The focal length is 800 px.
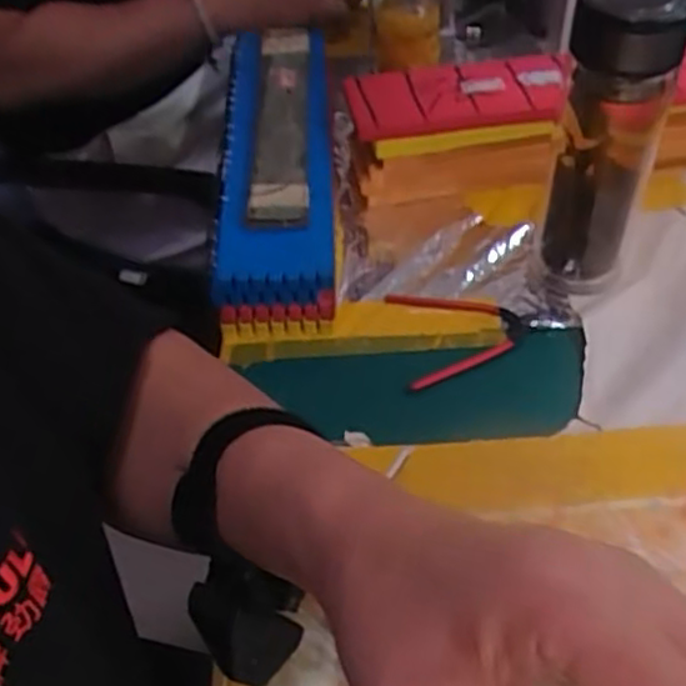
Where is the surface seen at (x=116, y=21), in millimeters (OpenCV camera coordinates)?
(-283, -402, 1034)

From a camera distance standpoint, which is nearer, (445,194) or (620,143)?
(620,143)

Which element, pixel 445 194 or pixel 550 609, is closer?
pixel 550 609

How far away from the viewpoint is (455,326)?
0.600 metres

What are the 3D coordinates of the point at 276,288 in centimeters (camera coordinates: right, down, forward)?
(-4.8, -4.0, 59.0)

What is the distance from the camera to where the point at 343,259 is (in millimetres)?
678

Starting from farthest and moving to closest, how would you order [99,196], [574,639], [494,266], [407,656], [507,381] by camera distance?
[99,196] > [494,266] > [507,381] > [407,656] > [574,639]

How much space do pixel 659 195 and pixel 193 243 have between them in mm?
718

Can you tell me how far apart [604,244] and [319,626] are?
0.357m

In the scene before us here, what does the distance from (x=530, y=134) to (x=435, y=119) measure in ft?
0.280

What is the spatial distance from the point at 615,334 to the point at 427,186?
25.7cm

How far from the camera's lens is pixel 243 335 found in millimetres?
609

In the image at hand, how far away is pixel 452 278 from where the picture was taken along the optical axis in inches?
25.77

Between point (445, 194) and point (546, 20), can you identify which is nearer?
point (445, 194)

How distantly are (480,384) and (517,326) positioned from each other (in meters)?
0.068

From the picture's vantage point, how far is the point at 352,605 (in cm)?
23.0

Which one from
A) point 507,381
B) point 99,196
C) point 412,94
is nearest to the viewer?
point 507,381

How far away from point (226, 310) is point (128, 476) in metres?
0.215

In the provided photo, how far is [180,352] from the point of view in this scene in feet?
1.448

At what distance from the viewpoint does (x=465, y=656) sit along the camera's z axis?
0.196 m

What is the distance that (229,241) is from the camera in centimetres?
61.3

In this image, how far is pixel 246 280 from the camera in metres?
0.585

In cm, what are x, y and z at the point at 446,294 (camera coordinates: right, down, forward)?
(8.3, -3.9, 64.2)
